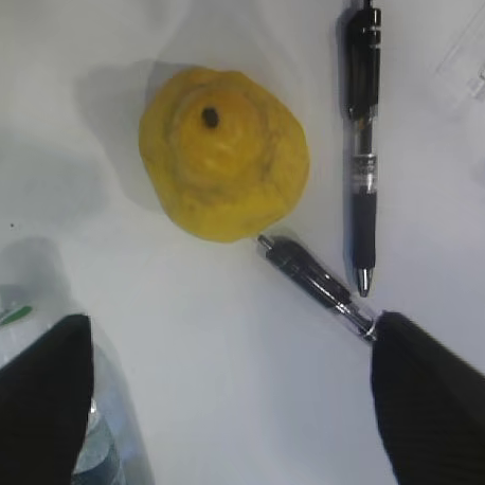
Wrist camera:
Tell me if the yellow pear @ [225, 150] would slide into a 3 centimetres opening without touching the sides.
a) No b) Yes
a

